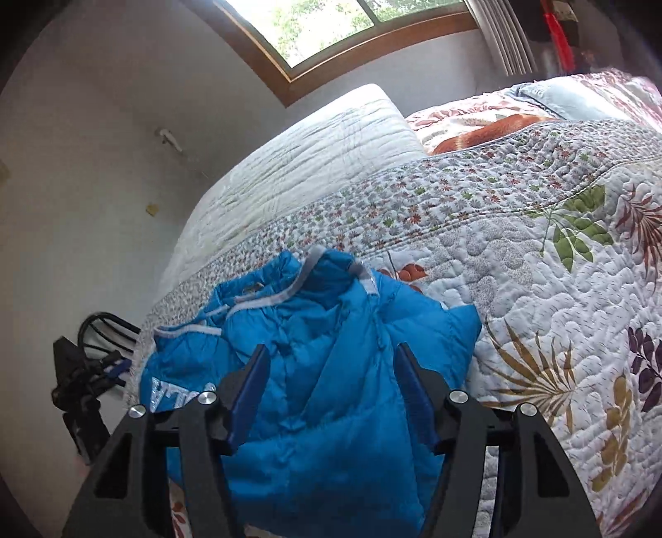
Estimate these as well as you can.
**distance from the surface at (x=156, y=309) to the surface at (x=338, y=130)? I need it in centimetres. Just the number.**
76.6

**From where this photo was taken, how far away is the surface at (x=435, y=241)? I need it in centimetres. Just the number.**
24.5

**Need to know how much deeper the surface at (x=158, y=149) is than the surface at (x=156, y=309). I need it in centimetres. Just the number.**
78.3

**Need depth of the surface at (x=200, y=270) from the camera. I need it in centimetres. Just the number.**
58.2

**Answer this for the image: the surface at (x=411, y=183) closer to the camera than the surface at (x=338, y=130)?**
Yes.

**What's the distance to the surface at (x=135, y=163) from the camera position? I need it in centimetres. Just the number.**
128.2

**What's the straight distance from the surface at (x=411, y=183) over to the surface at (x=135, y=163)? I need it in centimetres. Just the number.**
194.7

